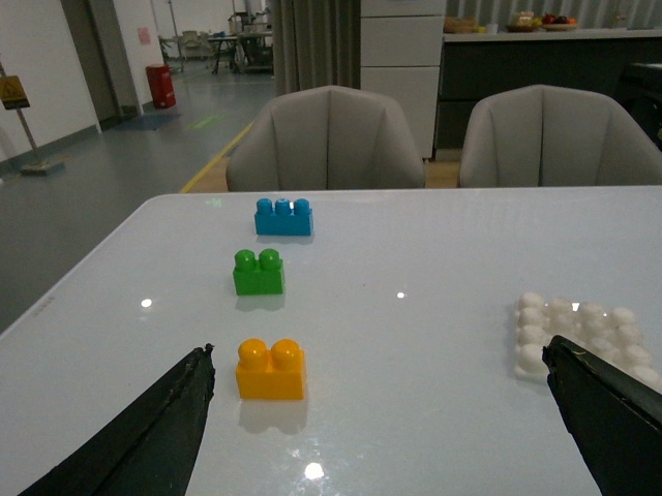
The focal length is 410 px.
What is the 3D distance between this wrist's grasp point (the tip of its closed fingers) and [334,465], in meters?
0.29

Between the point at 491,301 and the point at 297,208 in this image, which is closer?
the point at 491,301

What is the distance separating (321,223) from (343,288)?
0.22 m

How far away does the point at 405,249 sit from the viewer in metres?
0.67

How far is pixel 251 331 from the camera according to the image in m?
0.50

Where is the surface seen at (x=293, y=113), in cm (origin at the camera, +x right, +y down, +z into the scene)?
(-9.2, -34.3, 100.5)

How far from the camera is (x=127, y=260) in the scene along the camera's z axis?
0.67m

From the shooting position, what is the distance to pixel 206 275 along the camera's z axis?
24.38 inches

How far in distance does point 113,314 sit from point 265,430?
29.3 centimetres

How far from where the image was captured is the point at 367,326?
0.50 metres

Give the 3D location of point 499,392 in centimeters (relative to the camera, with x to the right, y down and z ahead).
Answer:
(16.6, 13.7, 40.6)

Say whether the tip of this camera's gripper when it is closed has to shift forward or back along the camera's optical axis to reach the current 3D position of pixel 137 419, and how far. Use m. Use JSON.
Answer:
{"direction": "back", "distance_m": 0.027}

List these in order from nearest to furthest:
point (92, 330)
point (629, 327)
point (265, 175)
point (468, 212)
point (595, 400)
point (595, 400) < point (629, 327) < point (92, 330) < point (468, 212) < point (265, 175)

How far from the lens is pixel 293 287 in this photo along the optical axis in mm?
580

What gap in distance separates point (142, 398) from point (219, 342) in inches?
16.58

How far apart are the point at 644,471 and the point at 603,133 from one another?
115.0cm

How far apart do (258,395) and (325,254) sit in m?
0.30

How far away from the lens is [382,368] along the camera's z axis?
17.38 inches

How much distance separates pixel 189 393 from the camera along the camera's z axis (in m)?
0.09

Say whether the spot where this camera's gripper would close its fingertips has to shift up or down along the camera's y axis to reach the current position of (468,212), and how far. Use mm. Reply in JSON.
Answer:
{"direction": "up", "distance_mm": 101}

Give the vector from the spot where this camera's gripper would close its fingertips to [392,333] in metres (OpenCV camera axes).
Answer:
(0.064, 0.073, 0.388)

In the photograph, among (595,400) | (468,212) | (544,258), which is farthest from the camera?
(468,212)

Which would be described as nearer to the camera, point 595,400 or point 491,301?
point 595,400

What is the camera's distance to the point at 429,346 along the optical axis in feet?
1.53

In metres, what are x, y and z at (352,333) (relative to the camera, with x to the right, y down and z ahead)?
(0.025, 0.094, 0.492)

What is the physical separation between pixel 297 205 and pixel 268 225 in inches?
2.49

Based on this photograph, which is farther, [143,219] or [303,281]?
[143,219]
